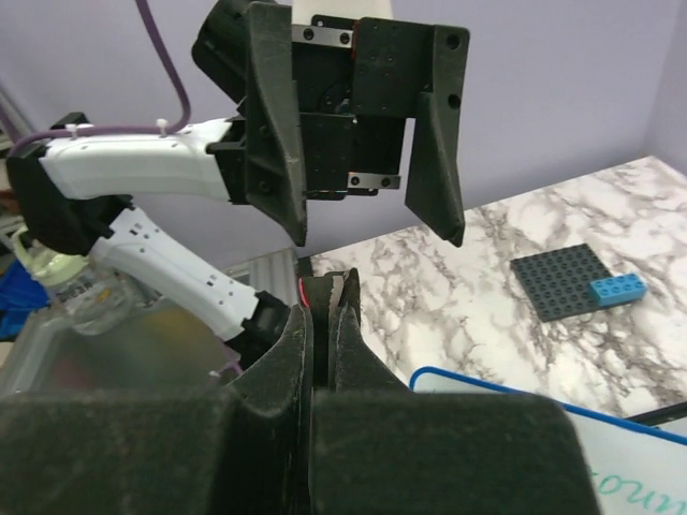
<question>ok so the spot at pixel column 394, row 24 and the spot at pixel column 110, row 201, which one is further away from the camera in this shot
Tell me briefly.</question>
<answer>The spot at pixel column 110, row 201 is deeper.</answer>
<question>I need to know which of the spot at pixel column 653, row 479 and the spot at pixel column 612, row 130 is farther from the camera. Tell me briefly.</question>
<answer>The spot at pixel column 612, row 130 is the more distant one.</answer>
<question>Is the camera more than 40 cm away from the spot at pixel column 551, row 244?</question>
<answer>Yes</answer>
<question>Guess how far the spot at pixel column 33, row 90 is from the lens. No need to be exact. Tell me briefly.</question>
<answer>60 cm from the camera.</answer>
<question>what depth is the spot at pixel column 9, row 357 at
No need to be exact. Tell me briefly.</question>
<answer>Estimated at 80 cm.</answer>
